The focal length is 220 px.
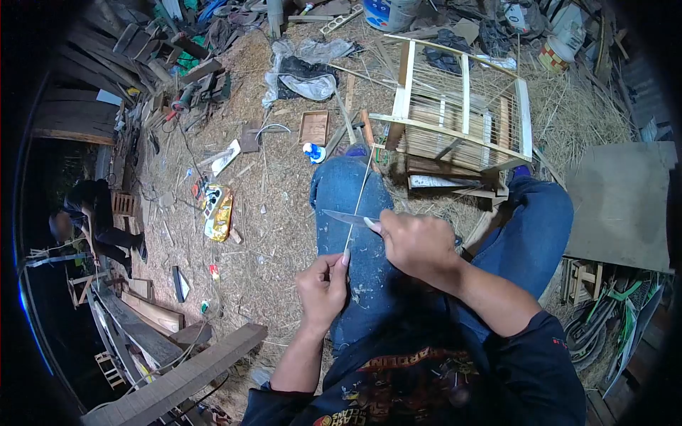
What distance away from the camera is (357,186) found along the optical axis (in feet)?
1.107

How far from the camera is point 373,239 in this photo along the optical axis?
1.158ft

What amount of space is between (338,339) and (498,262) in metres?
0.379

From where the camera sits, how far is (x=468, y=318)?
1.230 ft

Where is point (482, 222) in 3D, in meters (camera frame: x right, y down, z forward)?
(0.511, 0.013, 0.733)

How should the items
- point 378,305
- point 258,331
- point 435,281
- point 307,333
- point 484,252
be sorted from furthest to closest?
1. point 258,331
2. point 484,252
3. point 378,305
4. point 307,333
5. point 435,281

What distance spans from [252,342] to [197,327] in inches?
18.64

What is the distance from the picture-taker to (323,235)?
0.372 metres

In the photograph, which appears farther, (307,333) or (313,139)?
(313,139)

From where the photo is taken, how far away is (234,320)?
97.4 centimetres

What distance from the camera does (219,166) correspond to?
98.3 centimetres

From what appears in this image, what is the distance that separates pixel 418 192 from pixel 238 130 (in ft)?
2.915

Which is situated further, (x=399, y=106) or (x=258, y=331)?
(x=258, y=331)

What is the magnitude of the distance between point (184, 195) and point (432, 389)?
1483mm

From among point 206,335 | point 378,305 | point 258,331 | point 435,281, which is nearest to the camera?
point 435,281

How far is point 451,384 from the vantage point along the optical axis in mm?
209

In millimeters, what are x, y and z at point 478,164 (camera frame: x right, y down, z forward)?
(362, -155, 526)

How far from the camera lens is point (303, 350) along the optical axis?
0.324 meters

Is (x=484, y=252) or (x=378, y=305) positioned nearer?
(x=378, y=305)

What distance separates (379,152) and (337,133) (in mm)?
190

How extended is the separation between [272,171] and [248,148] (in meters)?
0.188

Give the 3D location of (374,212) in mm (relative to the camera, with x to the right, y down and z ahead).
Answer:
(41, -10, 347)

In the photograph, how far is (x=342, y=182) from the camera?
341 mm
